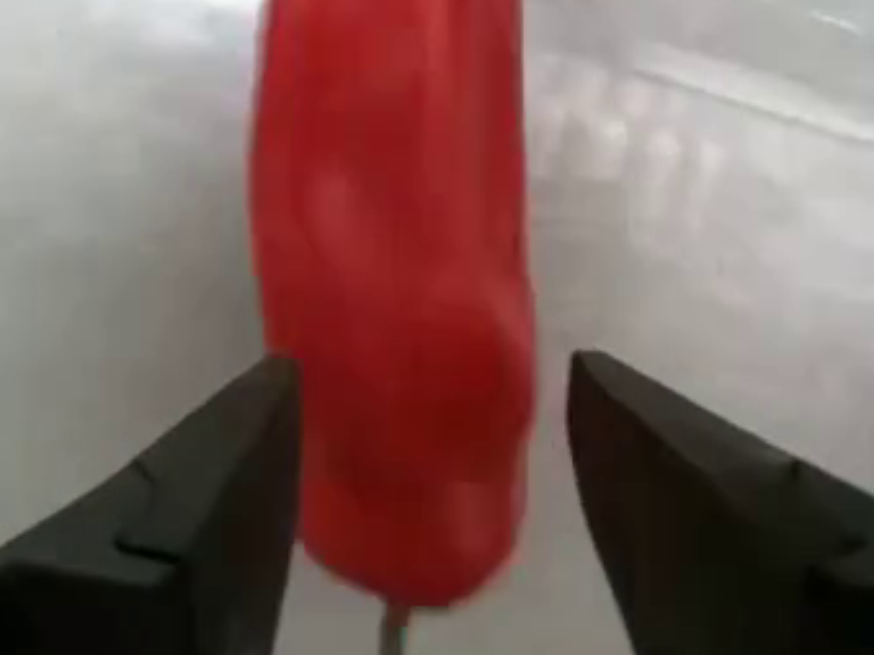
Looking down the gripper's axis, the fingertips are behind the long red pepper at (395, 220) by 0.6 in.
